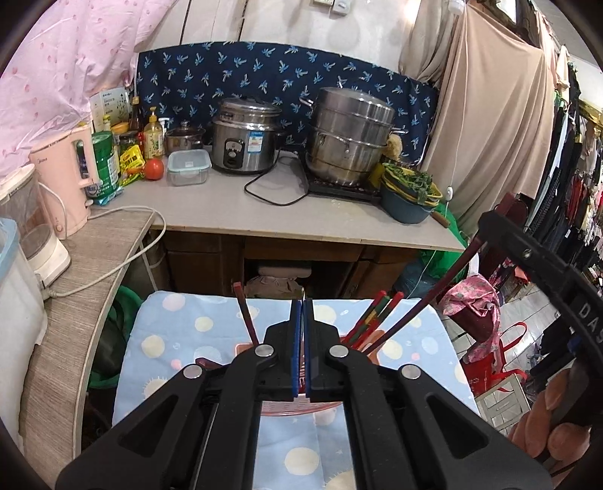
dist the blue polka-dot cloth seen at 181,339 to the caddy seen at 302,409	24 cm
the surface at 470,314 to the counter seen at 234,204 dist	114 cm
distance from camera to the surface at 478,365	88 cm
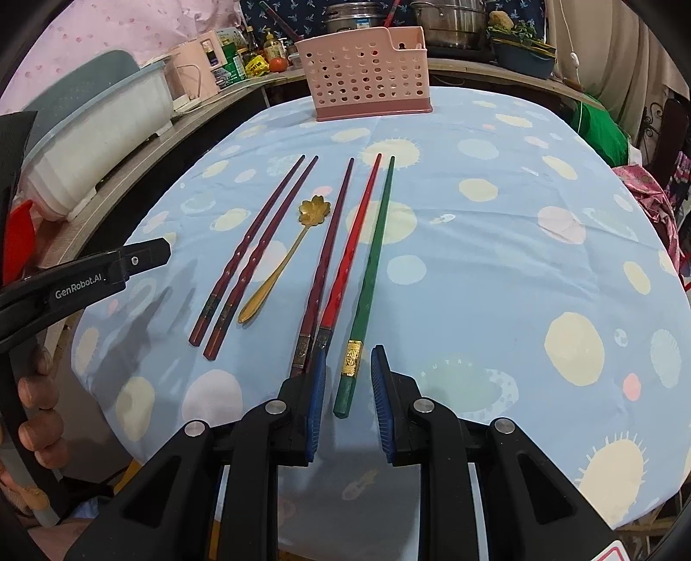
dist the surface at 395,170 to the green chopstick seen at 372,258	11 cm
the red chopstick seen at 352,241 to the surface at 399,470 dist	15 cm
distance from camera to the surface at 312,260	18 cm
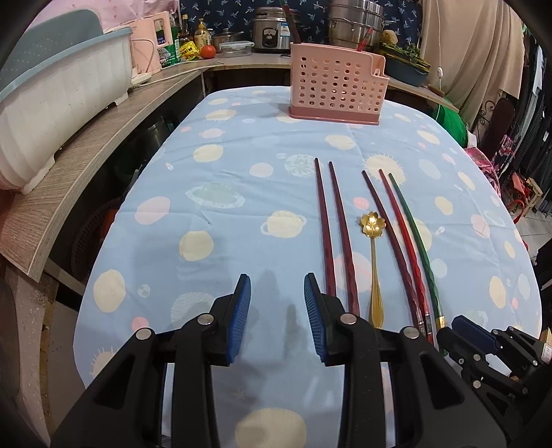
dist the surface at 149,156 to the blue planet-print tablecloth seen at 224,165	41 cm
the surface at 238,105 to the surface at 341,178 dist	30 cm
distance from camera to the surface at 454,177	27 cm
